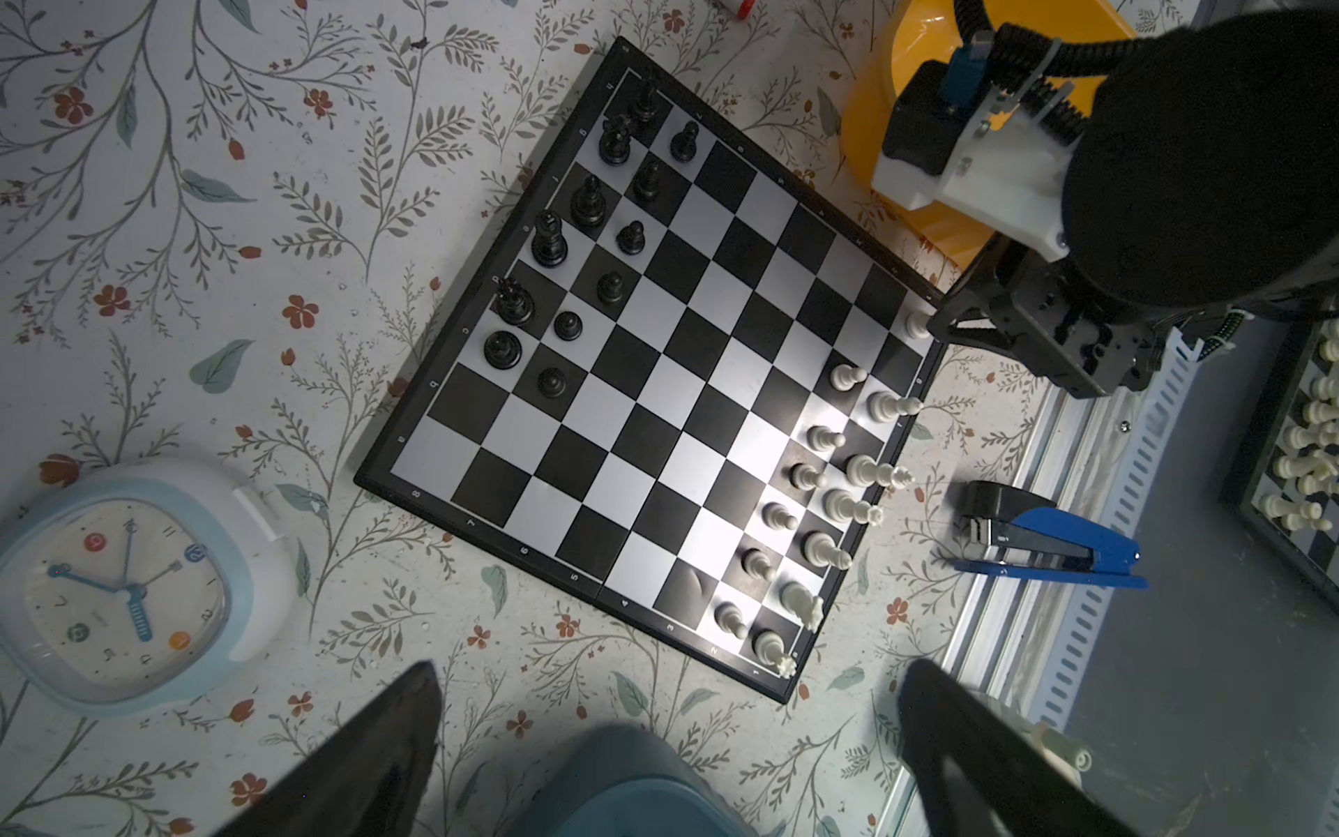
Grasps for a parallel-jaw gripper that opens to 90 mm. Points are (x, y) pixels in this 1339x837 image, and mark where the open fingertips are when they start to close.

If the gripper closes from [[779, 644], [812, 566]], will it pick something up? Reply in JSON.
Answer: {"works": false, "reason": "blocked"}

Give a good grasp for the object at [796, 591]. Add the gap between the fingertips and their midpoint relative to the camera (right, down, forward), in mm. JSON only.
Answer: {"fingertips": [[765, 589], [830, 606]], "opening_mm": 47, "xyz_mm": [81, 104, 294]}

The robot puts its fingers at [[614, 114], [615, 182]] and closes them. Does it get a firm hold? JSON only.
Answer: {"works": true}

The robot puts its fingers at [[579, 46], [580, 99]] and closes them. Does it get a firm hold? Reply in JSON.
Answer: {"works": false, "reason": "misses"}

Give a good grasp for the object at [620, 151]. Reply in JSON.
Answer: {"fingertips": [[612, 110], [615, 186]]}

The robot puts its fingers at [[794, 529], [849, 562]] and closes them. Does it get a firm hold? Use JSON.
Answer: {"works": true}

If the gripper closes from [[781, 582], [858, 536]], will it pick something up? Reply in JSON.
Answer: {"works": false, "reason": "blocked"}

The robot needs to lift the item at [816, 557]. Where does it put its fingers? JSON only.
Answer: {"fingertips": [[783, 534], [854, 573]]}

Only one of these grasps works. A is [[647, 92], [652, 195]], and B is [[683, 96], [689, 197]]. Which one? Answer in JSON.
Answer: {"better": "B", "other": "misses"}

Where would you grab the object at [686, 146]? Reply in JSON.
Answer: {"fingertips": [[682, 119], [688, 174]]}

